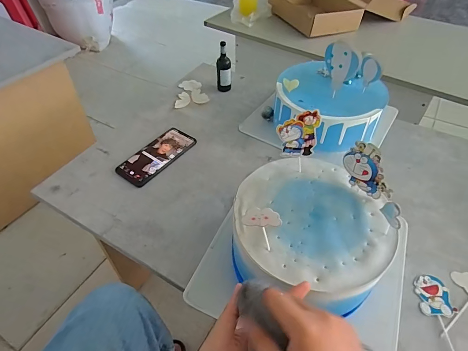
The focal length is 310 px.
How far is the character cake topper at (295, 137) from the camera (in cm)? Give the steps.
Opposite edges: (300, 113), (300, 158)
Physical size across the view ≈ 6.0 cm
Apparent size = 158 - 113 = 45 px
Distance = focal length * physical size / apparent size = 310 * 6.0 / 45 = 41.3 cm
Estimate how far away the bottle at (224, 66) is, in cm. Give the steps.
Opposite edges: (223, 40), (223, 92)
Physical size across the view ≈ 12.2 cm
Apparent size = 92 - 40 = 52 px
Distance = focal length * physical size / apparent size = 310 * 12.2 / 52 = 72.7 cm
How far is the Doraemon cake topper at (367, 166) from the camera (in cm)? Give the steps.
Opposite edges: (358, 141), (375, 199)
Physical size across the view ≈ 7.5 cm
Apparent size = sqrt((375 - 358)^2 + (199 - 141)^2) = 60 px
Distance = focal length * physical size / apparent size = 310 * 7.5 / 60 = 38.8 cm
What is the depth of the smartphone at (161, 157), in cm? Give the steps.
Opposite edges: (125, 179), (186, 134)
Physical size across the view ≈ 15.0 cm
Apparent size = sqrt((186 - 125)^2 + (179 - 134)^2) = 76 px
Distance = focal length * physical size / apparent size = 310 * 15.0 / 76 = 61.2 cm
